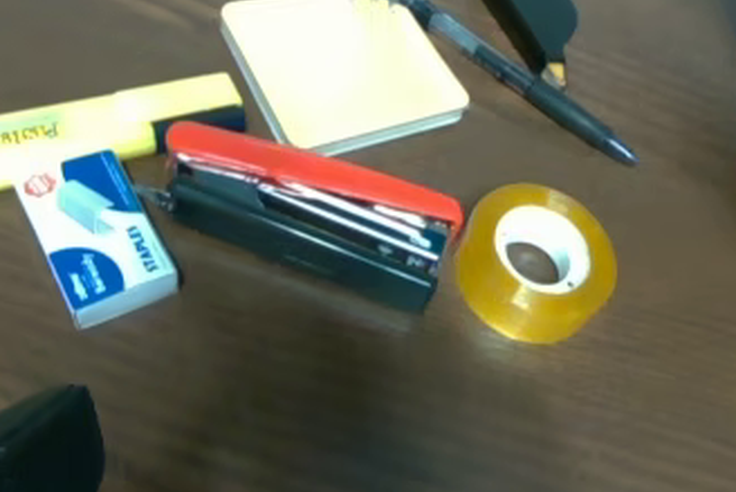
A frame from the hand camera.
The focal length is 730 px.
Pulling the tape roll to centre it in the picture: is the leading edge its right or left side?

left

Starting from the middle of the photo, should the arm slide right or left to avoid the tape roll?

left

